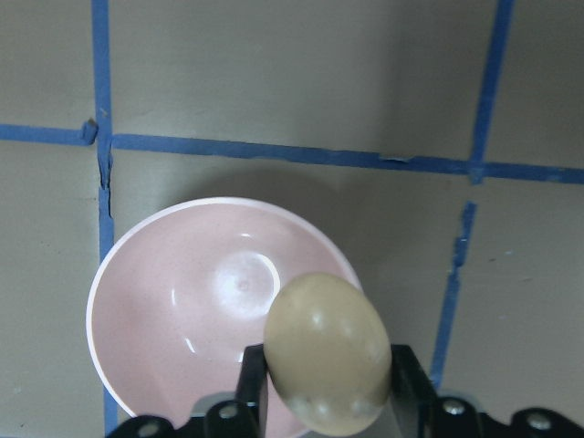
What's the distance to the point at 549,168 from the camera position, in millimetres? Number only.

281

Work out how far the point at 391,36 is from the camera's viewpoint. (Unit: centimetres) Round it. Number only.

26

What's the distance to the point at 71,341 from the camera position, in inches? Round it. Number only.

12

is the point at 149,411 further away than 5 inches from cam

yes

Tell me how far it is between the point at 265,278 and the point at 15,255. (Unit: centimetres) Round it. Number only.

18

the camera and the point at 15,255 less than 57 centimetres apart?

yes

